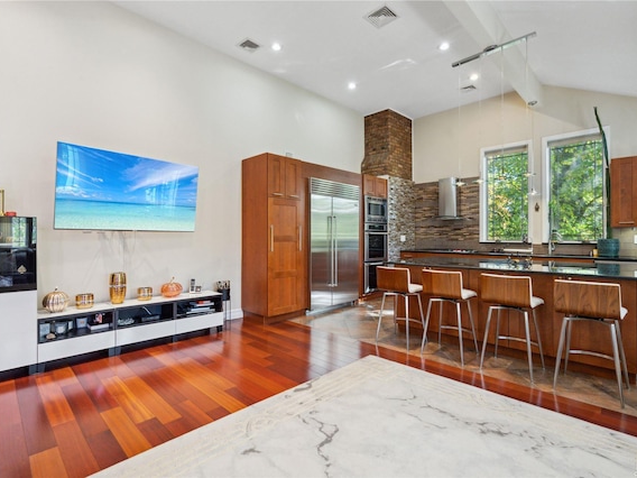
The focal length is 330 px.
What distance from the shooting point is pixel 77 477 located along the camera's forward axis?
65.2 inches

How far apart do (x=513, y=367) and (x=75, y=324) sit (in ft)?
13.9

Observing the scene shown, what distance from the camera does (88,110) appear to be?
356 cm

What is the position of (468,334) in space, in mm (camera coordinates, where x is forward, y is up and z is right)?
(3680, -1056, 1647)

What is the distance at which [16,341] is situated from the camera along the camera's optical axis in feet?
9.09

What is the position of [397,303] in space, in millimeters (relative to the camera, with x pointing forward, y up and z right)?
(4269, -825, 1010)

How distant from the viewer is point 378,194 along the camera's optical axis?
6.54m

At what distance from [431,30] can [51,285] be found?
525 cm

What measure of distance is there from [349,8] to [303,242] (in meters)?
3.04

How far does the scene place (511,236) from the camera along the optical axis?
621 centimetres

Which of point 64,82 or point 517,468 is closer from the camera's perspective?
point 517,468

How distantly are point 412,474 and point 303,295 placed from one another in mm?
3469

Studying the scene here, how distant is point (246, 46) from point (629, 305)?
5107mm

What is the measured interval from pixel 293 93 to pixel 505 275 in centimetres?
444

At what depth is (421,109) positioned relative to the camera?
22.8ft

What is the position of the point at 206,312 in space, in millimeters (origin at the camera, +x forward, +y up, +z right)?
(4087, -906, -1380)

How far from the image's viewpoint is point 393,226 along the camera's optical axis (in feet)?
22.6

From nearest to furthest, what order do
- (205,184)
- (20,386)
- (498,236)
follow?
(20,386), (205,184), (498,236)

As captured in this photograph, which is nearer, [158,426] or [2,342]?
[158,426]

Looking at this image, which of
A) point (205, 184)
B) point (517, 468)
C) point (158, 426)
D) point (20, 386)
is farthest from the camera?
point (205, 184)

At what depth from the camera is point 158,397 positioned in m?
2.49

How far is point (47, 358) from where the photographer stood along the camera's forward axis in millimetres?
2931

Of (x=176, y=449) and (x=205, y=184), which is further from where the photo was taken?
(x=205, y=184)
